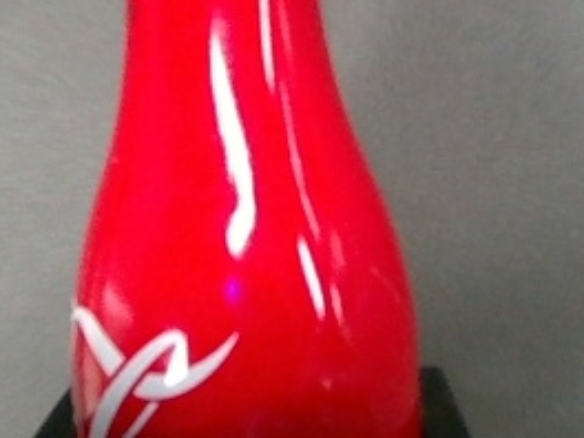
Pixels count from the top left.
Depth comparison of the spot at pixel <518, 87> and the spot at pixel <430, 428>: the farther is the spot at pixel <518, 87>.
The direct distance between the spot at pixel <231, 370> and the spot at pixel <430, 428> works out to 0.036 meters.
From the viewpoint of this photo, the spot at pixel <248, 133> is 0.110 meters away.
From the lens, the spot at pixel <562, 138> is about 0.178 meters away.
